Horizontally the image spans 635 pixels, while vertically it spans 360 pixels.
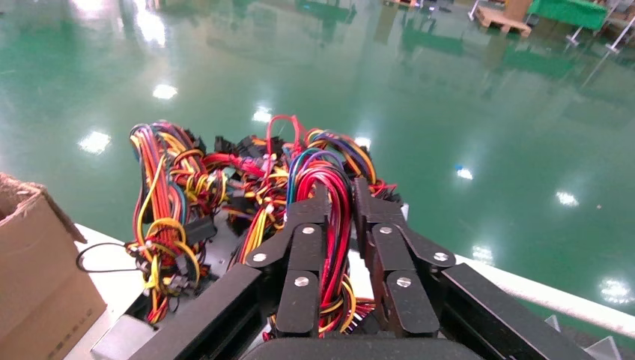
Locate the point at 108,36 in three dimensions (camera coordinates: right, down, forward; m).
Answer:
(-1.812, -1.261, 2.769)

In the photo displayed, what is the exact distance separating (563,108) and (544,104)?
0.185 meters

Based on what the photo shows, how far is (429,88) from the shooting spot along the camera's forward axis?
2988mm

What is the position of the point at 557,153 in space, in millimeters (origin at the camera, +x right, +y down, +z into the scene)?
(1811, -232, 2465)

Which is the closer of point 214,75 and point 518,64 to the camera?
point 214,75

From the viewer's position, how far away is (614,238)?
187.4cm

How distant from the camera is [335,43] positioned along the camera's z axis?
3.507 m

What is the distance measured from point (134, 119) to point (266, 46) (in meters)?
1.619

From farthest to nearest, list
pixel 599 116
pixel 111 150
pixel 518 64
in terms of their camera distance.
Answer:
pixel 518 64
pixel 599 116
pixel 111 150

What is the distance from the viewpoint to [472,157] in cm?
226.7

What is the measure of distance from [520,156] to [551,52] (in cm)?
267.0

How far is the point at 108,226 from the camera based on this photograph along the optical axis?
1417mm

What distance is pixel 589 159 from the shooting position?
2.463 metres

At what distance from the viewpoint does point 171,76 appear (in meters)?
2.447

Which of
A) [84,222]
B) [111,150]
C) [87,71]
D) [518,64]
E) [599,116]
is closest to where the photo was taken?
[84,222]

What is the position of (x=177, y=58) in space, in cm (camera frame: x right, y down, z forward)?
(-117.1, -103.0, 267.9)

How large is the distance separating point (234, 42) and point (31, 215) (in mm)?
3113

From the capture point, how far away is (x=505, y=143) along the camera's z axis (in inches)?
97.46

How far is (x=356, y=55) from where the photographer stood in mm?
3329

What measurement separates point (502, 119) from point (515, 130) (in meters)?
0.162

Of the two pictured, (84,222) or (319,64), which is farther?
(319,64)

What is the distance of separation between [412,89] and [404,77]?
0.791ft

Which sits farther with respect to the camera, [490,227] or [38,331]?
[490,227]
